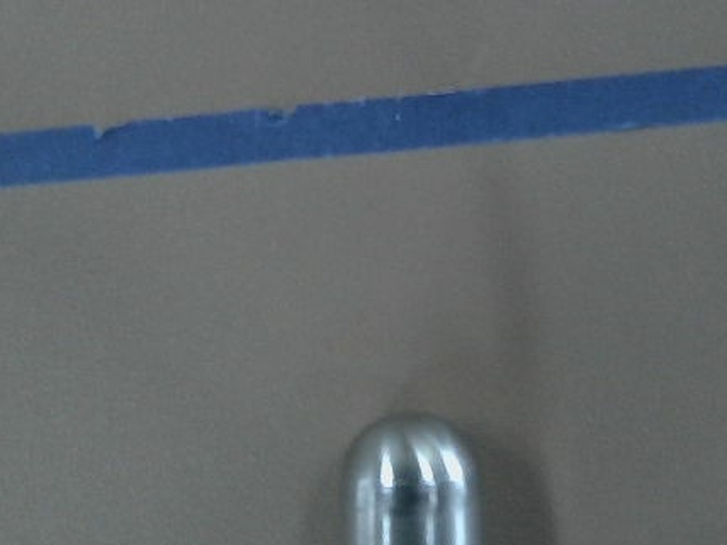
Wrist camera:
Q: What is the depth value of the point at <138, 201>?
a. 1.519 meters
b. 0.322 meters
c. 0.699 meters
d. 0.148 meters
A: d
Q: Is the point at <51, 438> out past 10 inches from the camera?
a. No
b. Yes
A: a
